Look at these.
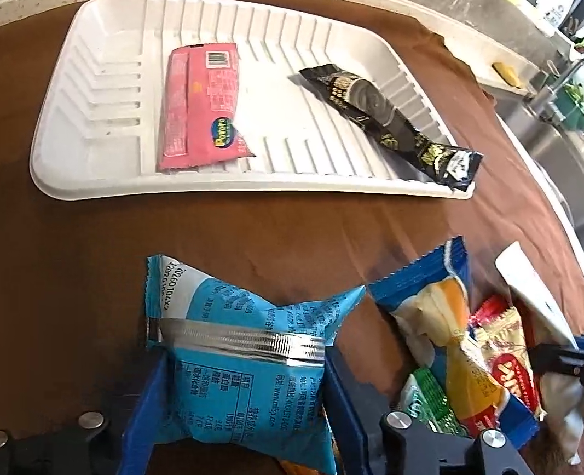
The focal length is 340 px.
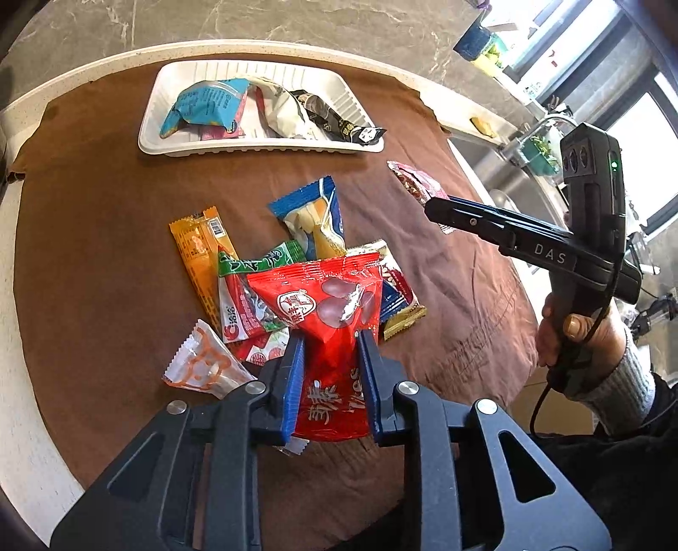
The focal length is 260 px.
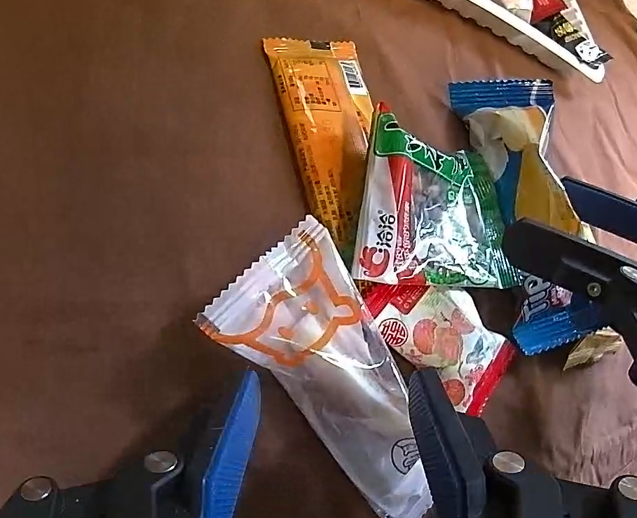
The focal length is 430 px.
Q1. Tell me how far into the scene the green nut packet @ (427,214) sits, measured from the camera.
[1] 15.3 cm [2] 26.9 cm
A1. 1

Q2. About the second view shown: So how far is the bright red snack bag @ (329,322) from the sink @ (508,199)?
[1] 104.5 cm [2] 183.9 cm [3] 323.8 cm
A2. 1

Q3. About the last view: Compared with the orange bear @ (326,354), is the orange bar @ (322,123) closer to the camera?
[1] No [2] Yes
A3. 1

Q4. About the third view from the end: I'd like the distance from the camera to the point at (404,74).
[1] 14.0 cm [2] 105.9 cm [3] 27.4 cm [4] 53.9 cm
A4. 3

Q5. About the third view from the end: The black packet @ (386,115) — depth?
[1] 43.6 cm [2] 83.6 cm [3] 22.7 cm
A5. 3

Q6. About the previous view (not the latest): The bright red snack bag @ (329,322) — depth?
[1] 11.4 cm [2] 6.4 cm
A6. 1

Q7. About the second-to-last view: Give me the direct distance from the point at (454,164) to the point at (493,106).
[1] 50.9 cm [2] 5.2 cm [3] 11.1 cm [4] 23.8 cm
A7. 1

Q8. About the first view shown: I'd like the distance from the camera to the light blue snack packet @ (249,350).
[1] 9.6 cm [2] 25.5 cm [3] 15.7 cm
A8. 1

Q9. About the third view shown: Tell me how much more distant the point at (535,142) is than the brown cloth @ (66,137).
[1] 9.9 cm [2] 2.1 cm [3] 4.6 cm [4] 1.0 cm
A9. 3

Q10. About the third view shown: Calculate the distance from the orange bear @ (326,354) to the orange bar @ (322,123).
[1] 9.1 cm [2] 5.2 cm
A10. 1

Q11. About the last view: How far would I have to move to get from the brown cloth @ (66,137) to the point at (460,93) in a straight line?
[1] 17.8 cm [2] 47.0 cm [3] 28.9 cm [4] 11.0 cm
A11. 1

